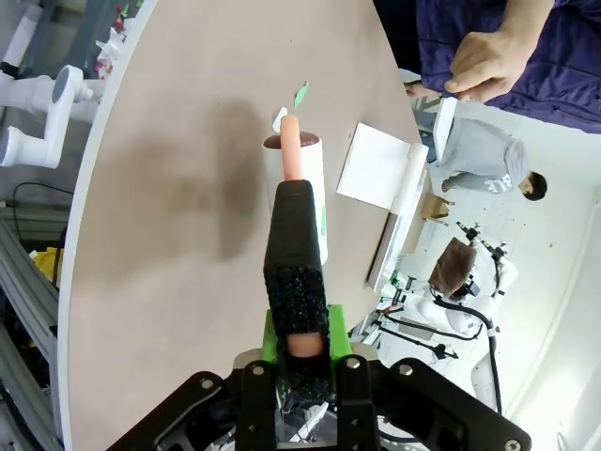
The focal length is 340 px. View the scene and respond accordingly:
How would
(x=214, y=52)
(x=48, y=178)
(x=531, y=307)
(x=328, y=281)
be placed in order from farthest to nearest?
(x=531, y=307), (x=48, y=178), (x=328, y=281), (x=214, y=52)

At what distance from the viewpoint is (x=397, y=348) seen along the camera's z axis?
3733mm

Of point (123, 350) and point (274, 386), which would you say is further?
point (123, 350)

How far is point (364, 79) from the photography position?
1.341 ft

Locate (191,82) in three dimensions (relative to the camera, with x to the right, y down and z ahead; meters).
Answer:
(-0.070, -0.097, 0.181)

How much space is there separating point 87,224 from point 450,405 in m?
0.183

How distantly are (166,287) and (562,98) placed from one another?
0.737 metres

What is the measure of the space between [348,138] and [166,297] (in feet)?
1.021

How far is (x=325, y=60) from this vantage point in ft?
1.001

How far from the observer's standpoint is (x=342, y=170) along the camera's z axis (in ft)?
1.483

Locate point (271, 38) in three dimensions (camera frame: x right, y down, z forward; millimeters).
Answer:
(-27, -156, 225)

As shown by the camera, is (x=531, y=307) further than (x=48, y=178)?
Yes

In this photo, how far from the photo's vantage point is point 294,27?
242mm

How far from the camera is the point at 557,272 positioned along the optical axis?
3.229 m

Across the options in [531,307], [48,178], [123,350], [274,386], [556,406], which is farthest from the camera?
[531,307]

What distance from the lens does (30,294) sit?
37.9cm

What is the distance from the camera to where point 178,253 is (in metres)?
0.230

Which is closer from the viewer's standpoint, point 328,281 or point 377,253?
point 328,281

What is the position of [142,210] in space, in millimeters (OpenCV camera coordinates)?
(-99, -19, 187)

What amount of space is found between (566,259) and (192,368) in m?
4.298

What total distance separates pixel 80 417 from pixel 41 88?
0.467 metres

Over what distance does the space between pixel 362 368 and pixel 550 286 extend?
13.997 feet

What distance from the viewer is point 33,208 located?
2.292 ft
